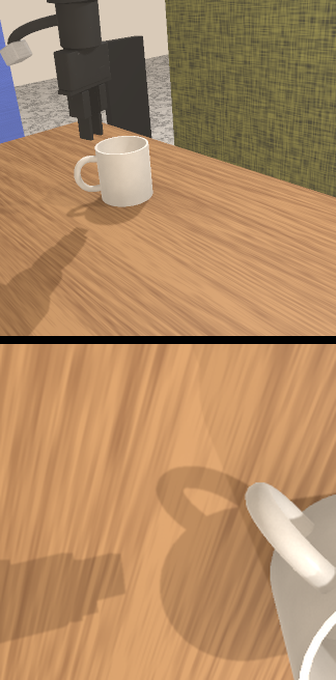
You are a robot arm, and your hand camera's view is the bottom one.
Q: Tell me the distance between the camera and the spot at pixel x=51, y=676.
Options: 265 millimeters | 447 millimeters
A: 265 millimeters
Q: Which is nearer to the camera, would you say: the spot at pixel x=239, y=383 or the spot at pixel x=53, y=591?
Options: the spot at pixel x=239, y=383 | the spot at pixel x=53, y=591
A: the spot at pixel x=239, y=383
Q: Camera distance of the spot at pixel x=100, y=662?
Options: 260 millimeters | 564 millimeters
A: 260 millimeters
